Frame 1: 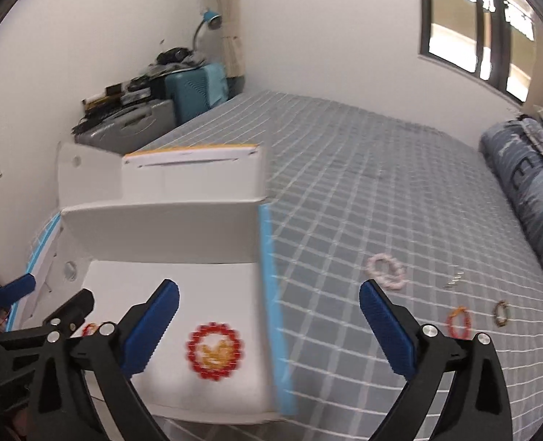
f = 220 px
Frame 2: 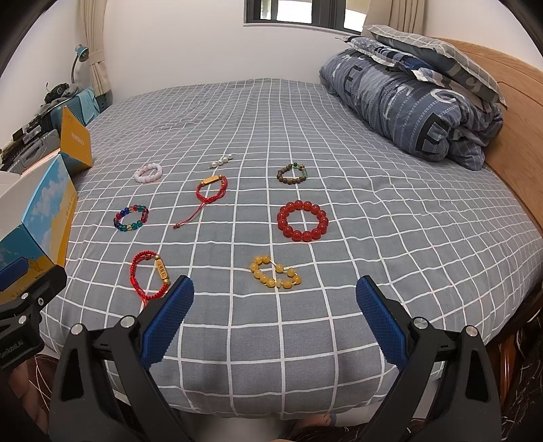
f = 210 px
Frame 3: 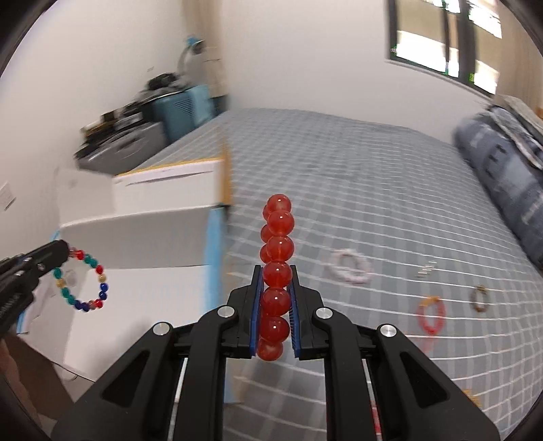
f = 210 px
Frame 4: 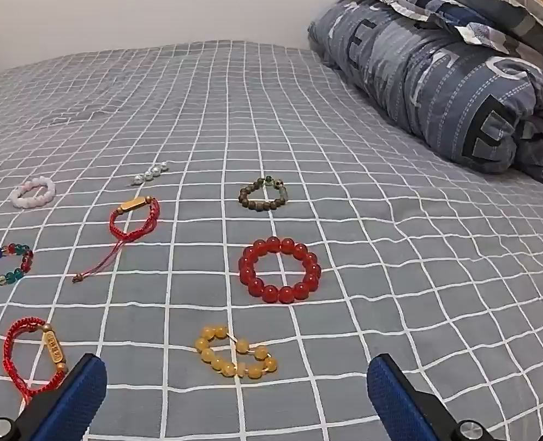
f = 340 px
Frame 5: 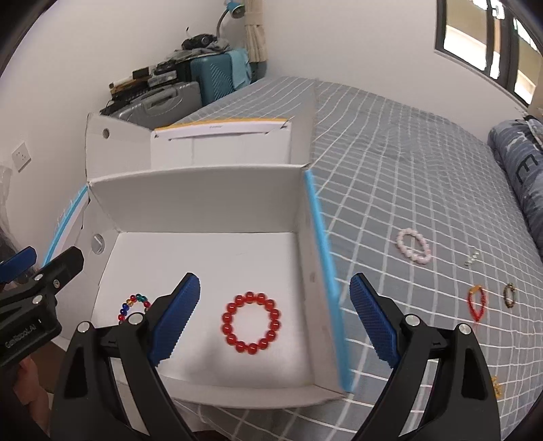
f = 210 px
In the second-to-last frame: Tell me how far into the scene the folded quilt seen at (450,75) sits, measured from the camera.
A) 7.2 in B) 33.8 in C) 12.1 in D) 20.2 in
D)
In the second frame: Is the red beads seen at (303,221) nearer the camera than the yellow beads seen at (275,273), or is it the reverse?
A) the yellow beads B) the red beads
A)
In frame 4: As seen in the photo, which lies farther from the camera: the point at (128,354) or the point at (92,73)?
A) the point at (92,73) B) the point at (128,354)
A)
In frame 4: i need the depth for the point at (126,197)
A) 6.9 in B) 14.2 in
B)
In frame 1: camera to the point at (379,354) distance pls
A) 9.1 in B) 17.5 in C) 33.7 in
A)
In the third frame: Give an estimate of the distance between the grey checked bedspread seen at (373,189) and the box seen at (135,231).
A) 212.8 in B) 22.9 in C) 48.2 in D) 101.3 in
B)
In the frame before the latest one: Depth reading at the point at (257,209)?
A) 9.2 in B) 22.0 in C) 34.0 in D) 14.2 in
D)
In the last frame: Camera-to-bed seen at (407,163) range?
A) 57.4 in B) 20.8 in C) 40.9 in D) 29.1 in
B)
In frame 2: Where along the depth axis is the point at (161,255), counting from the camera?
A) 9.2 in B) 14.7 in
A)
